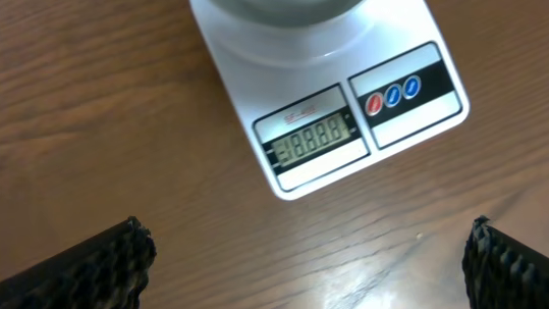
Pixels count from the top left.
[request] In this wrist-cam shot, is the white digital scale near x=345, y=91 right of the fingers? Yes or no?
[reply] Yes
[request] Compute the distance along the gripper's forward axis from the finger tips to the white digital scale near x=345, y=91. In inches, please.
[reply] 5.8
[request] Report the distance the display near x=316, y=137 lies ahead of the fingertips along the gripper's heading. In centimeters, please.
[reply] 13.3
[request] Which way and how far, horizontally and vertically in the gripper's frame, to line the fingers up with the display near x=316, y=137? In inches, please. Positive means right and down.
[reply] (0.2, 1.4)
